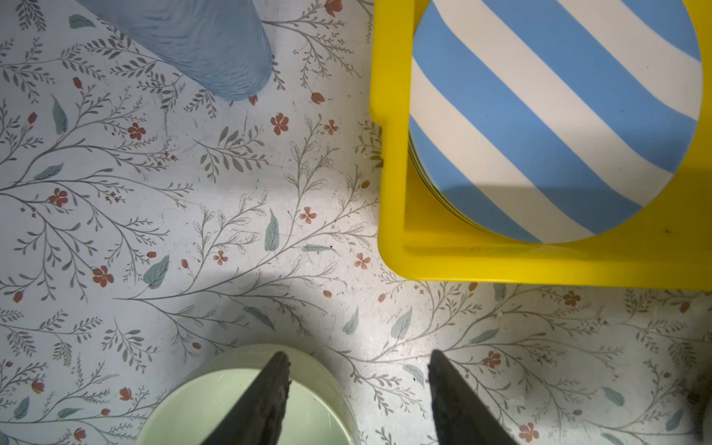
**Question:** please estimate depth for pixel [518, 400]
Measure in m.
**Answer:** 0.231 m.

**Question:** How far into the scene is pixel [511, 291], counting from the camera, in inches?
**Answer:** 8.9 in.

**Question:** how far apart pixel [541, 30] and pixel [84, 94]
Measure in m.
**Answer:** 0.372 m.

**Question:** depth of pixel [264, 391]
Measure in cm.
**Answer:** 7.3 cm.

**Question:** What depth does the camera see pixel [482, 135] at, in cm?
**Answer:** 17.8 cm.

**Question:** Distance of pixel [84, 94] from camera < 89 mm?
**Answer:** No.

